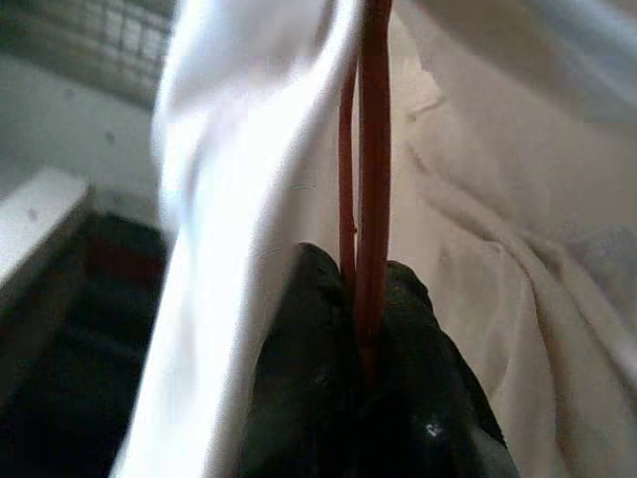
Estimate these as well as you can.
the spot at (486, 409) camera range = 2.5 inches
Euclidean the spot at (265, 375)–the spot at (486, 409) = 1.3 inches
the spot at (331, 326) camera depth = 2.5 inches
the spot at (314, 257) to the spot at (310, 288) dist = 0.3 inches
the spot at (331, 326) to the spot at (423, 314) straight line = 0.7 inches
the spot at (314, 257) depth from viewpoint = 3.0 inches
